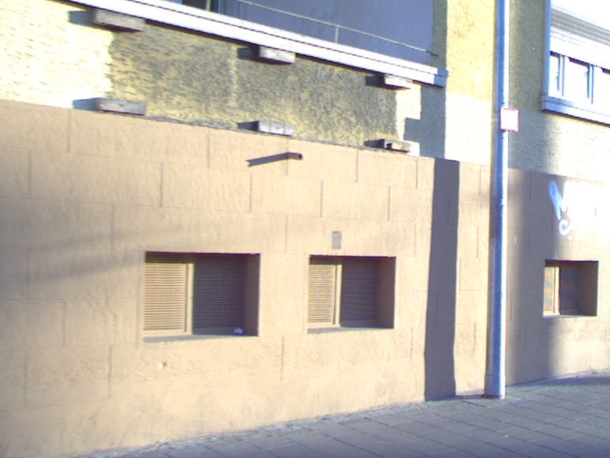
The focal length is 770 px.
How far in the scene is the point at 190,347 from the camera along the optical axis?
5505 mm

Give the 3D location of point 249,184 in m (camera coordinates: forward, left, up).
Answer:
(5.80, 0.41, 0.31)

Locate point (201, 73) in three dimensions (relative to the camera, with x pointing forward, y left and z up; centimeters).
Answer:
(564, 74, 107)

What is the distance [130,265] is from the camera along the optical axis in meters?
5.23

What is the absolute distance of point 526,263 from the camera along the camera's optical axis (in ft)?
25.7

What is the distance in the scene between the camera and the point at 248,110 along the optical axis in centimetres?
589

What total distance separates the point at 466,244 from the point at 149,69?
11.3ft

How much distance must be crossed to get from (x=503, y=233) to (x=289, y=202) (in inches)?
89.7

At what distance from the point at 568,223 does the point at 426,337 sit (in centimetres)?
241

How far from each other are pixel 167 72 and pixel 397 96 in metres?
2.24

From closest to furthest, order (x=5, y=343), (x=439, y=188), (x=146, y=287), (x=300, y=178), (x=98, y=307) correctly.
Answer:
1. (x=5, y=343)
2. (x=98, y=307)
3. (x=146, y=287)
4. (x=300, y=178)
5. (x=439, y=188)

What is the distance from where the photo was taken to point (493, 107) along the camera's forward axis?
7375 millimetres

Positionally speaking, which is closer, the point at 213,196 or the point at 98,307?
the point at 98,307

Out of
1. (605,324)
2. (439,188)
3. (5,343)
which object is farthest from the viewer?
(605,324)

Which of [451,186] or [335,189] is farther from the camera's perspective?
[451,186]

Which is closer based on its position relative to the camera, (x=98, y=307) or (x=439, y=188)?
(x=98, y=307)

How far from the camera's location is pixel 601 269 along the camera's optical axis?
343 inches

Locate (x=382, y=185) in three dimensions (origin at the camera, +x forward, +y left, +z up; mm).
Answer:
(6632, -670, 358)

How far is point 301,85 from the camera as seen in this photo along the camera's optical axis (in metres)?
6.18

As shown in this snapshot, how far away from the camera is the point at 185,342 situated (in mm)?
5471

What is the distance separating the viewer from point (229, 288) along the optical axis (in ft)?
19.6

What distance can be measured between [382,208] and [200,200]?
178 cm

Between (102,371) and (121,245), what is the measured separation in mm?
809
